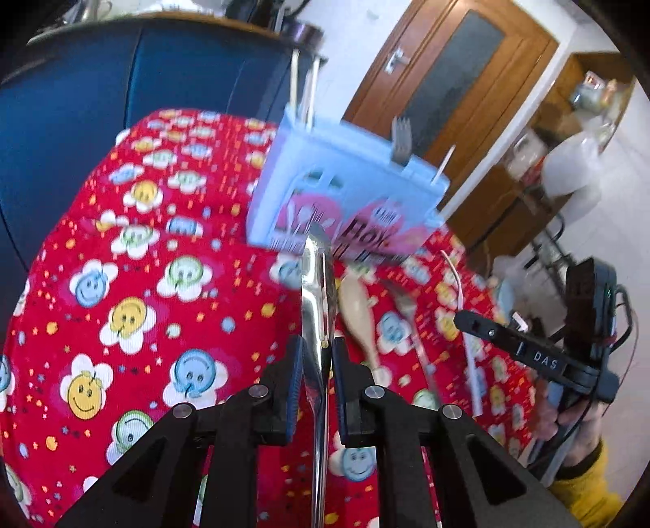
Query: If you measured straight from the point at x=175, y=141 to the point at x=482, y=246 with a ruler, what would you get? Use a full sentence.
Result: As the crow flies, the point at x=175, y=141 to the point at x=482, y=246 is 965 millimetres.
Query: Work out how far the point at x=116, y=267 is from the camera's viewpoint. Use a full sentence.
Result: The point at x=116, y=267 sits 136 millimetres from the camera.
Query: Tell me the distance between the camera and the point at x=118, y=345. Use a full sentence.
Result: The distance between the camera and the point at x=118, y=345 comes out to 111 millimetres.
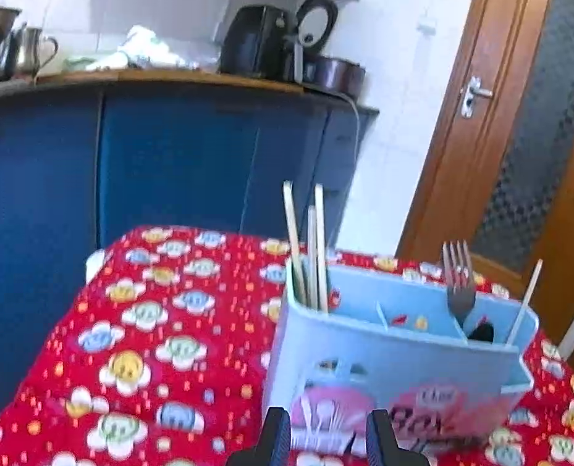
Query: If you measured straight from the point at x=375, y=9 to the point at x=485, y=429 with a ruler, what would you get? Use a full sentence.
Result: As the crow flies, the point at x=375, y=9 to the point at x=485, y=429 is 1703 millimetres.
Query: Work out how far the point at x=316, y=166 is from the camera's viewpoint. Use a full sentence.
Result: The point at x=316, y=166 sits 1343 millimetres from the camera.
Query: Tell me the distance between the camera and the point at x=308, y=120. Use a full sentence.
Result: The distance between the camera and the point at x=308, y=120 comes out to 1181 millimetres.
